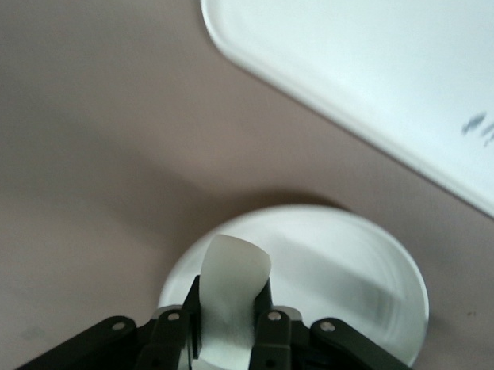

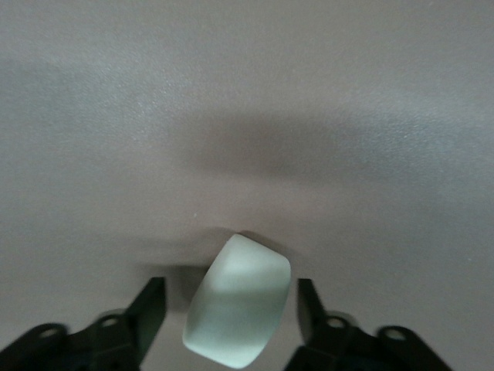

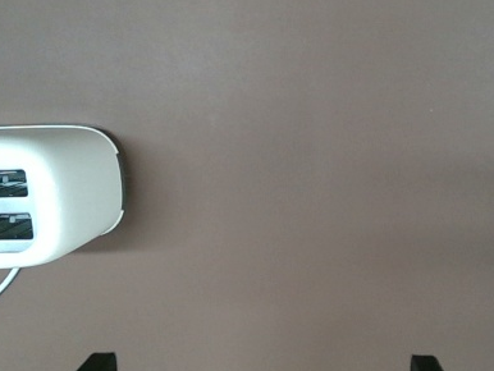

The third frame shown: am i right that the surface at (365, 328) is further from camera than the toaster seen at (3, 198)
yes

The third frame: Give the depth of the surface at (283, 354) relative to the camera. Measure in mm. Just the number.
639

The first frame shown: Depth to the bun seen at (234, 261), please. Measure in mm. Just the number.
137

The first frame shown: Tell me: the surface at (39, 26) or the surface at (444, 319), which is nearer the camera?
surface at (39, 26)

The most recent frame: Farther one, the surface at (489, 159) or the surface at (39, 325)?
surface at (39, 325)

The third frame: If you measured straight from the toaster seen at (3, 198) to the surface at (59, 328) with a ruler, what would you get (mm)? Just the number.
252

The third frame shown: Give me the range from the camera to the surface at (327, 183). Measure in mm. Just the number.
599

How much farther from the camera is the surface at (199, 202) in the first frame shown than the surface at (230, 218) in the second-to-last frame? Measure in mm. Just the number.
64

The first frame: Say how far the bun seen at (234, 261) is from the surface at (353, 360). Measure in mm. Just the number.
62

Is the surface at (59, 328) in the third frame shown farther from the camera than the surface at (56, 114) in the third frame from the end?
yes

